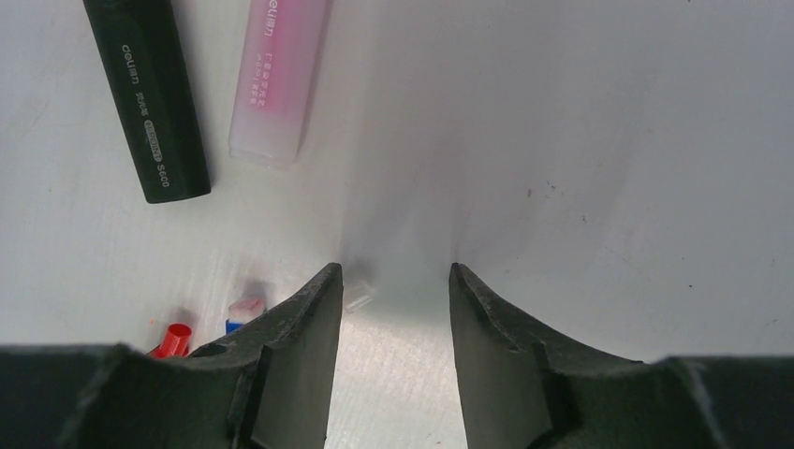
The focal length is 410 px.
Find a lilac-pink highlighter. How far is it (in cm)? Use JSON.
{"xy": [285, 21], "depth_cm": 12.8}
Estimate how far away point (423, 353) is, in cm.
15.8
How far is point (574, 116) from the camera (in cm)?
13.7
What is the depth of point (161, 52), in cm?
13.1
